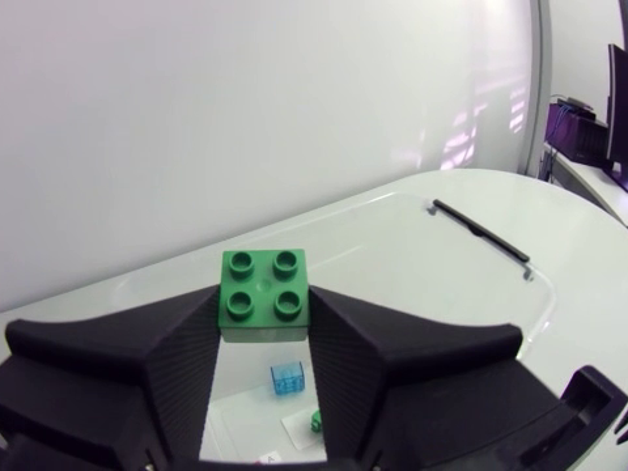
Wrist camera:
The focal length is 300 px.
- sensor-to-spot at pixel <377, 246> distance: 0.285 m
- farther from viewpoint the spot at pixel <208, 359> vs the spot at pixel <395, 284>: the spot at pixel <395, 284>
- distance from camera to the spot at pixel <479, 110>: 0.859 m
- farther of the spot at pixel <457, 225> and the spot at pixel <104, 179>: the spot at pixel <104, 179>
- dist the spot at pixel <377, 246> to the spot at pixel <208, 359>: 0.227 m
